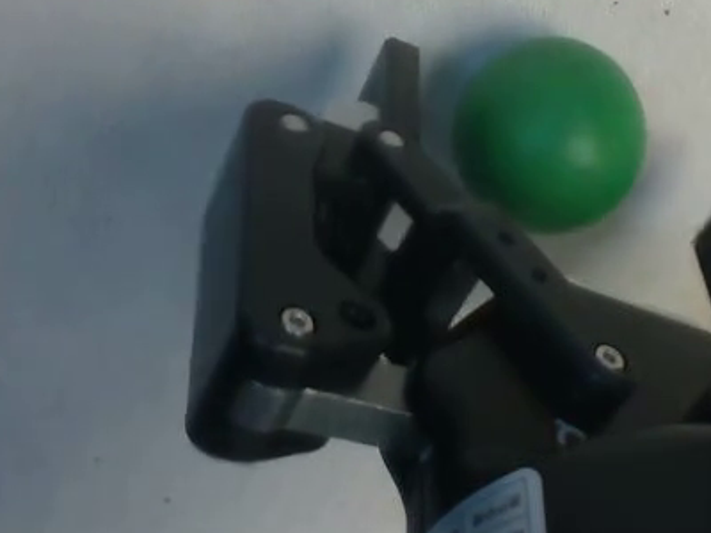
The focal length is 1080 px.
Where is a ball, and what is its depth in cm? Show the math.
Position in the image: (550, 128)
Edge pixels: (472, 80), (634, 184)
Size in pixels = sqrt((634 - 472)^2 + (184 - 80)^2) = 193 px
True size ≈ 4.2 cm
Distance = focal length * true size / size in pixels = 1080 * 4.2 / 193 = 23.5 cm
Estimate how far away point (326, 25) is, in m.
0.247
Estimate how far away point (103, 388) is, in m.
0.305
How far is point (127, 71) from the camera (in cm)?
24.9
